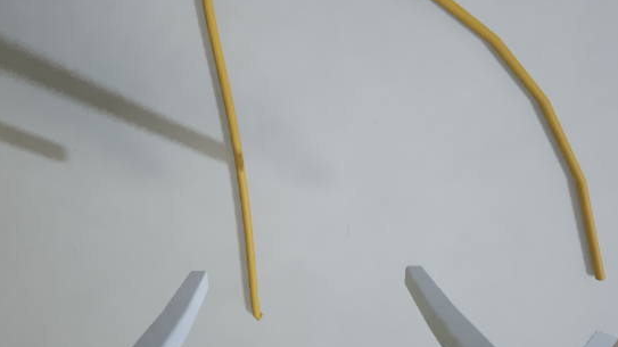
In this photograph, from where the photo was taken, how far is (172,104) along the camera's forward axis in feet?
0.589

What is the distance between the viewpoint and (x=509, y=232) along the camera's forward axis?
0.664 ft

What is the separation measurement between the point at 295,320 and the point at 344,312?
0.034m

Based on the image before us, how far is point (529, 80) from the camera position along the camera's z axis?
0.170 metres

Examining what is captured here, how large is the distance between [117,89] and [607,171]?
0.932ft

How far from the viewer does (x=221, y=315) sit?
0.222 metres

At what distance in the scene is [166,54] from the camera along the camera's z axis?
0.172m

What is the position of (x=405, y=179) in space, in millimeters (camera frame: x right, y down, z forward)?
(57, 3, 192)

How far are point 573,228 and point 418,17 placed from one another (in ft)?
0.525

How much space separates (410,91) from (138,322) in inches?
9.13

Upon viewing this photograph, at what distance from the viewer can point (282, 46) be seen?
17.0cm

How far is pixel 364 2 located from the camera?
164mm

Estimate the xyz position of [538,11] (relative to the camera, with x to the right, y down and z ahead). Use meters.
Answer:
(0.118, -0.083, 0.165)

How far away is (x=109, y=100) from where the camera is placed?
17.9 cm

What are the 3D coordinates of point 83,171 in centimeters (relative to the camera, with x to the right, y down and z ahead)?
(-13.4, -0.1, 19.2)

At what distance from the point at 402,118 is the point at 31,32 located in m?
0.205

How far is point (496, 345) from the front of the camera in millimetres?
228
